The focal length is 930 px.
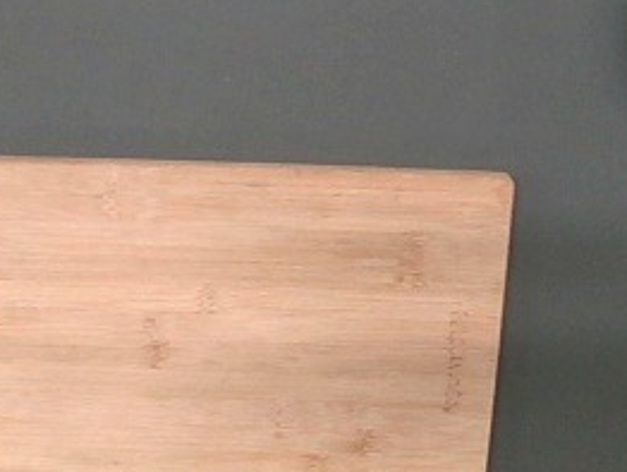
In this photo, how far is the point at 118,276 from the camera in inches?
22.39

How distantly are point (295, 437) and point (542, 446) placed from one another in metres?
0.162

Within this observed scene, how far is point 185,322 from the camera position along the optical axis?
0.577m

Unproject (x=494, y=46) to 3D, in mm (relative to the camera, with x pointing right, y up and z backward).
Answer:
(106, 111, -546)

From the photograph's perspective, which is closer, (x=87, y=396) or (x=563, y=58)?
(x=563, y=58)

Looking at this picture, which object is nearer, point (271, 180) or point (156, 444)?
point (271, 180)

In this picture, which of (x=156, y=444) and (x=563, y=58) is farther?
(x=156, y=444)

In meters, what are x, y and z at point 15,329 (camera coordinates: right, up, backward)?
(-0.187, -0.059, -0.577)

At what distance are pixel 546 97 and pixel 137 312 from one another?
0.921 feet

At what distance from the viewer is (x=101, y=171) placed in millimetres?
551

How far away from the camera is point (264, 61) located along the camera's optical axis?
0.545 metres

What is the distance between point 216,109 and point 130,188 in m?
0.070

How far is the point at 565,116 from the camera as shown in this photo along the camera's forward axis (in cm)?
55.9

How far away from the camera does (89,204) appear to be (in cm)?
55.6

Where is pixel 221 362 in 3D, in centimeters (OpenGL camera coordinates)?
(-5.8, -8.0, -58.5)

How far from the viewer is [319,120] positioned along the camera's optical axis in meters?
0.556

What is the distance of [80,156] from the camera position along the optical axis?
1.830 ft

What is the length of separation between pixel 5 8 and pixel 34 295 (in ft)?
0.573

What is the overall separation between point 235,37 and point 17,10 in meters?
0.129

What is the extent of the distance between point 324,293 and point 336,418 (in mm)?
84

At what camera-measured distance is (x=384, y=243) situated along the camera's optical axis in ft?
1.850
